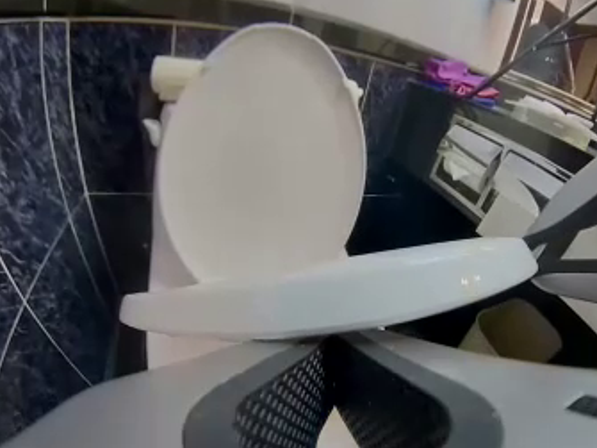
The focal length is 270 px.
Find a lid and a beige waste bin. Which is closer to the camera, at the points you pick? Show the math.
Lid: pixel (261, 161), depth ≈ 43.4 cm
Beige waste bin: pixel (510, 329), depth ≈ 71.9 cm
Comparison: 43.4 < 71.9
Closer to the camera: lid
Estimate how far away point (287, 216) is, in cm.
48.0
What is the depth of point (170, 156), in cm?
36.5
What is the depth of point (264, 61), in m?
0.388
